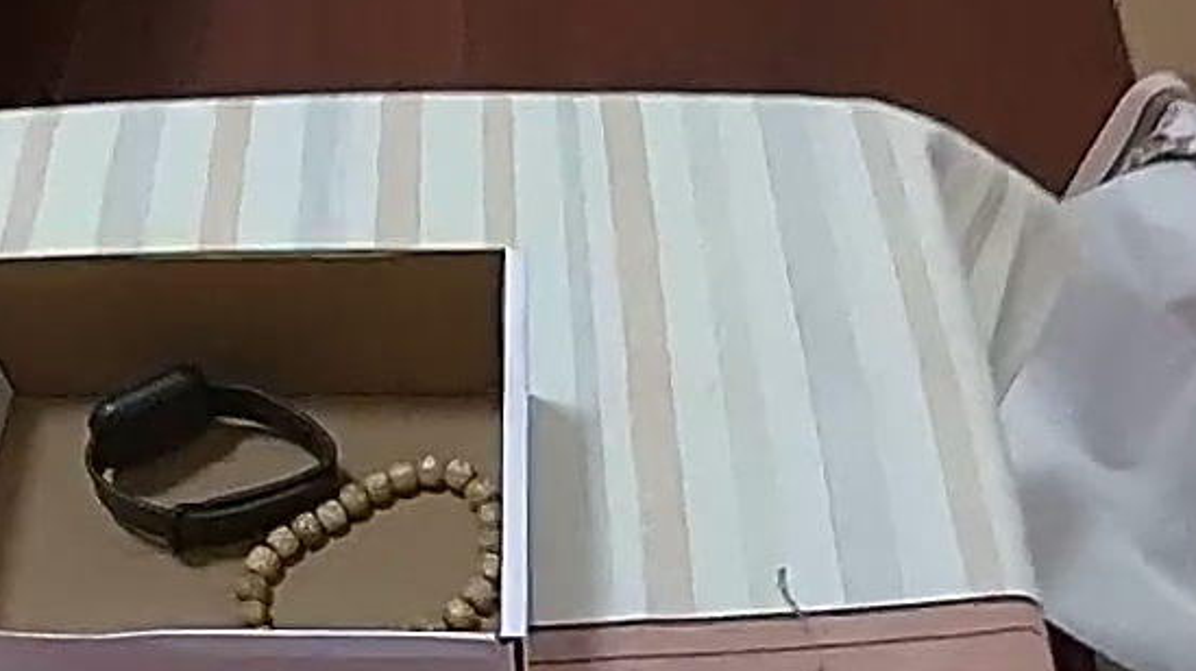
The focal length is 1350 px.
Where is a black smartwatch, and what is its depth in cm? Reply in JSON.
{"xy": [173, 412], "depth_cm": 39.9}
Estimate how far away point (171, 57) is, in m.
1.17
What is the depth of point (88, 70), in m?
1.16
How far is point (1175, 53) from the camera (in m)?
0.89
